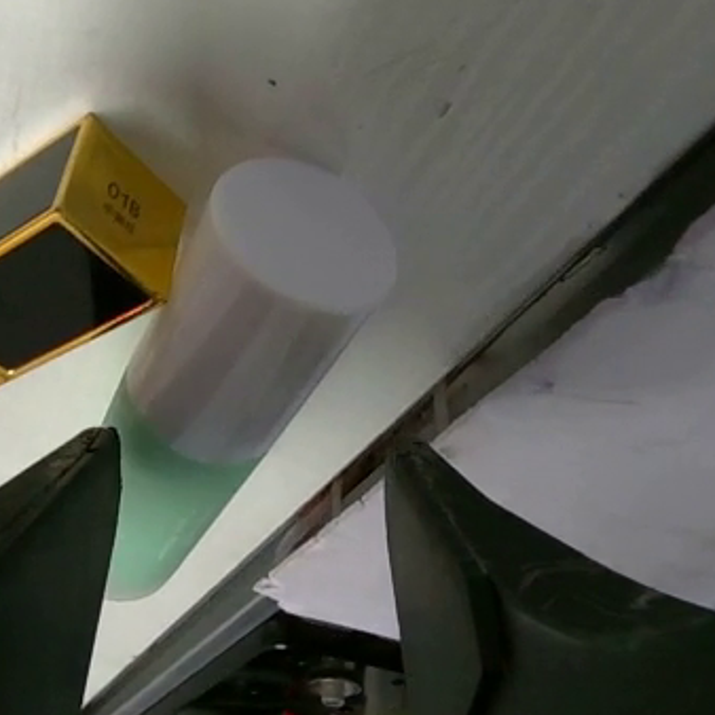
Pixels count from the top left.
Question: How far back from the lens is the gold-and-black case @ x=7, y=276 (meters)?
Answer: Around 0.124 meters

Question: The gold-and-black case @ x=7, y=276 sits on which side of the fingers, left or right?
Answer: Left

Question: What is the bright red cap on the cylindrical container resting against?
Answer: The container's cap is not bright red; it is a pale, whitish colour.

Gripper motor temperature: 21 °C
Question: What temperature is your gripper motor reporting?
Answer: 21 °C

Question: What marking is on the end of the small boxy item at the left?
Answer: The characters "01B" with smaller text below

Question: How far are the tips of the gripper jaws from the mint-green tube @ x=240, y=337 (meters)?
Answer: Around 0.035 meters

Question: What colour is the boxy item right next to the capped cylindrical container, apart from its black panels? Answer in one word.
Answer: Gold

